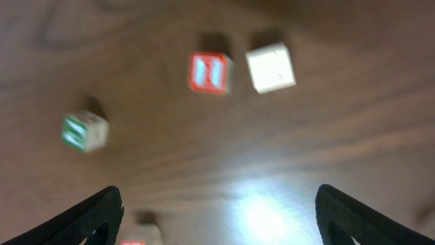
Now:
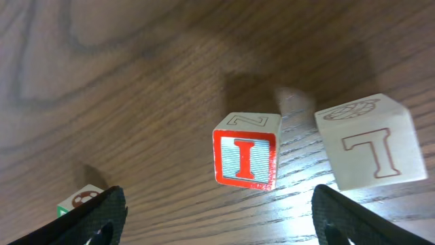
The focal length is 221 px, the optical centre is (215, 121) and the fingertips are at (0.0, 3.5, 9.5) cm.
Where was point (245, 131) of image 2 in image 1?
[210, 56]
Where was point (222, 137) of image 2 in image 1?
[197, 60]
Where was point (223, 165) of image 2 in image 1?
[197, 77]
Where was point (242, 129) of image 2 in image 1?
[209, 55]
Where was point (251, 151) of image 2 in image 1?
[213, 69]
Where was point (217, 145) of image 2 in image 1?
[194, 64]
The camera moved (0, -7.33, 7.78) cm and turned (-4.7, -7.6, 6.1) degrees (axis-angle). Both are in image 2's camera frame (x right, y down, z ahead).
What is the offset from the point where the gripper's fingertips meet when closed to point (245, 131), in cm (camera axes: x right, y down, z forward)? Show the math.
Match in image 1: (210, 56)
Lens distortion: small
Without the rotation = (210, 56) rotated by (4.7, 7.6, -6.1) degrees = (232, 35)
Disparity in y = 35 - 131 = -96 px
Pixels from centre = 35 - 121 = -86 px
Depth = (focal length * move down - pixels from centre * move ahead) / disparity = (221 * (-7.33) - (-86) * 7.78) / (-96) = (-1619.93 - (-669.08)) / (-96) = -950.85 / (-96) = 9.9 cm
Right of the camera = (x - centre x) * depth / focal length = (245 - 215) * 9.9 / 221 = 1.3 cm
Down from the camera = (y - centre y) * depth / focal length = (131 - 121) * 9.9 / 221 = 0.4 cm
From the fingertips = (right, down, depth) - fingertips = (1.3, 0.4, 9.9) - (0.0, 3.5, 9.5) = (1.3, -3.1, 0.4) cm
Between the fingers? no
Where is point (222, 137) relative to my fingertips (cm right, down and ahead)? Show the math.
Match in image 1: (197, 60)
Lens distortion: small
Without the rotation = (197, 60) rotated by (4.7, 7.6, -6.1) degrees = (219, 41)
Disparity in y = 41 - 137 = -96 px
Pixels from centre = 41 - 121 = -80 px
Depth = (focal length * move down - pixels from centre * move ahead) / disparity = (221 * (-7.33) - (-80) * 7.78) / (-96) = (-1619.93 - (-622.4)) / (-96) = -997.53 / (-96) = 10.4 cm
Right of the camera = (x - centre x) * depth / focal length = (222 - 215) * 10.4 / 221 = 0.3 cm
Down from the camera = (y - centre y) * depth / focal length = (137 - 121) * 10.4 / 221 = 0.8 cm
From the fingertips = (right, down, depth) - fingertips = (0.3, 0.8, 10.4) - (0.0, 3.5, 9.5) = (0.3, -2.7, 0.9) cm
Between the fingers? no
